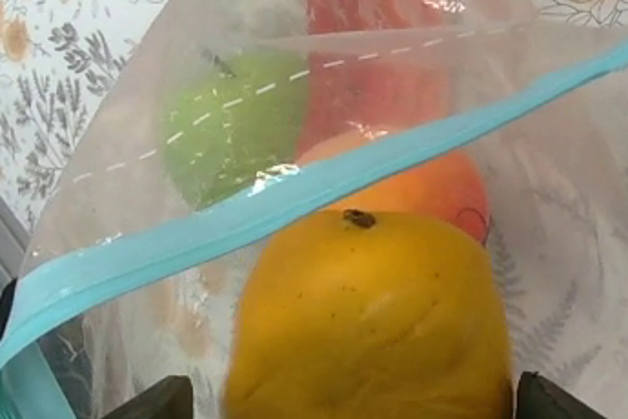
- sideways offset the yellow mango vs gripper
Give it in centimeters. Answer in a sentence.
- The off-center distance of the yellow mango from the gripper centerline is 0.3 cm to the right.
